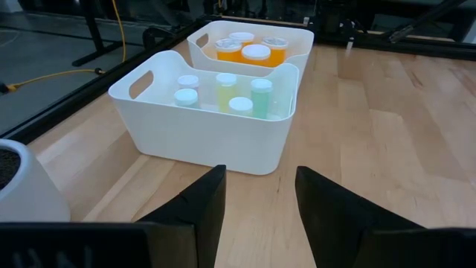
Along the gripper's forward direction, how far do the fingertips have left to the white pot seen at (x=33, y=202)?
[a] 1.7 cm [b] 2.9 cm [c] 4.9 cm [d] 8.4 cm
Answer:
c
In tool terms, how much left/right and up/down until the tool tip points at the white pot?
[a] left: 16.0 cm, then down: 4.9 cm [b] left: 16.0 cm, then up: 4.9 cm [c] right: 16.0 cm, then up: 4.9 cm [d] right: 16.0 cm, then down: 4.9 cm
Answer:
a
